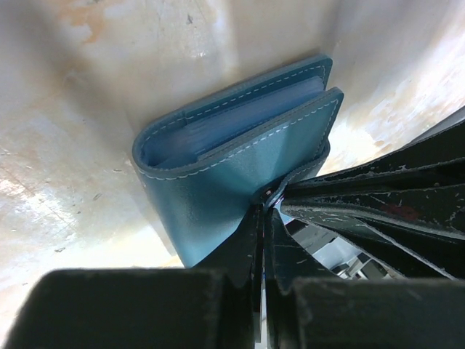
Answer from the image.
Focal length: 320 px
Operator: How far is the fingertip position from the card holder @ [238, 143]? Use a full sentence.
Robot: The gap from the gripper tips to the card holder @ [238, 143] is around 6.0 cm.
